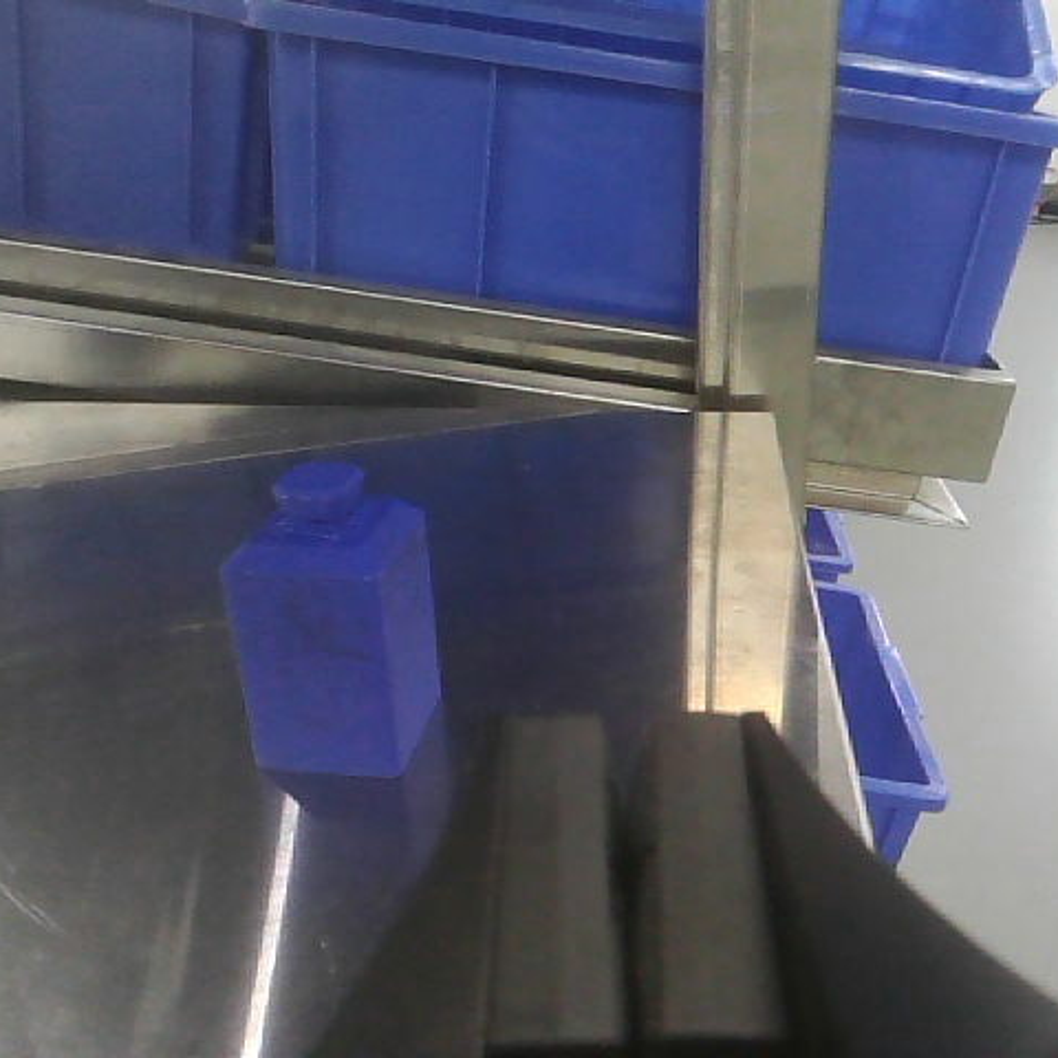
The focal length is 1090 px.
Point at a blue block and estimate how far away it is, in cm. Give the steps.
Pixel: (327, 585)
Edges: (316, 462), (345, 774)
Size in the image = sqrt((345 - 316)^2 + (774 - 462)^2) = 313 px
Physical size: about 9.2 cm
Depth = focal length * physical size / size in the image = 1090 * 9.2 / 313 = 32.0 cm
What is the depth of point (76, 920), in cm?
27.5
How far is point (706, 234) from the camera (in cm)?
56.7
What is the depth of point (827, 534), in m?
1.182
